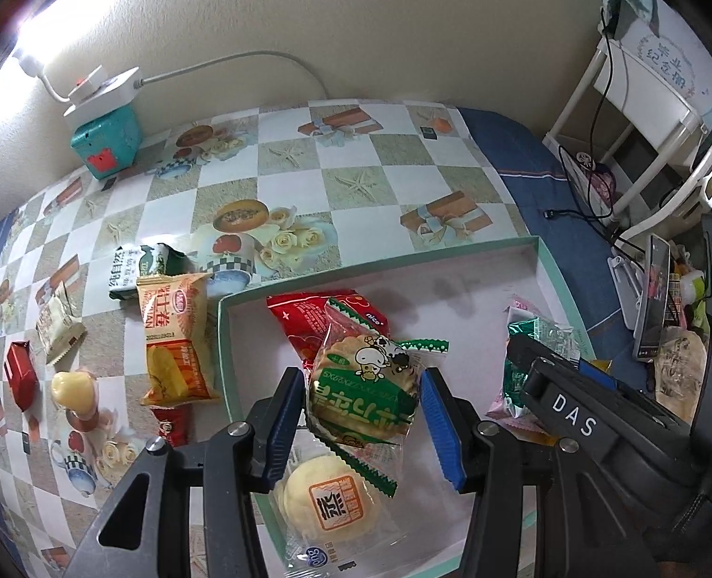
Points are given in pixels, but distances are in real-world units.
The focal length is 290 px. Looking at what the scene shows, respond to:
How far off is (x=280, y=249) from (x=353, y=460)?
0.177m

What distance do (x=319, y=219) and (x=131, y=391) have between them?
0.221m

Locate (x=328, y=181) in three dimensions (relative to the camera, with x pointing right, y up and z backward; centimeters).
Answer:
(-2.8, 10.8, -27.3)

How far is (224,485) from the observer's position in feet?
0.165

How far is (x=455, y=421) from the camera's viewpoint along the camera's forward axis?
0.077 meters

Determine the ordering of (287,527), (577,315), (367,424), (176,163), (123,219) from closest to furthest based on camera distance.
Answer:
(367,424) < (287,527) < (577,315) < (123,219) < (176,163)

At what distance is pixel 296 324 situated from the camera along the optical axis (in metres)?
0.169

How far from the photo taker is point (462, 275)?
0.241m

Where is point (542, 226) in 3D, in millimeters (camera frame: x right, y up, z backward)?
(226, 78, -290)

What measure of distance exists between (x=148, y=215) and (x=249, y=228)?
12.6cm

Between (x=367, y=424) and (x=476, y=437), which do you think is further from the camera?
(x=367, y=424)

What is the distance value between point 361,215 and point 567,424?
230mm

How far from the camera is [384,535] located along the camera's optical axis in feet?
0.413

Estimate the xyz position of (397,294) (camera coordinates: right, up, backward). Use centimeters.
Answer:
(3.3, -0.4, -22.5)

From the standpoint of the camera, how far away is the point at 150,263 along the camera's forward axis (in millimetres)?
188

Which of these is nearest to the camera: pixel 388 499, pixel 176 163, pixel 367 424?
pixel 367 424

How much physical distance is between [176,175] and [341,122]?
20.9 cm

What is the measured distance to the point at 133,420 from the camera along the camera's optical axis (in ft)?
0.516

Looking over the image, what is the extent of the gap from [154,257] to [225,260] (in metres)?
0.063

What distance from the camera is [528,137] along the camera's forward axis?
15.37 inches

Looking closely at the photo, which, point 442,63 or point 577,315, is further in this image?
point 442,63

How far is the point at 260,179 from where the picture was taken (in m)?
0.266

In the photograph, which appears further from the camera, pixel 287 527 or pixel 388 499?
pixel 388 499
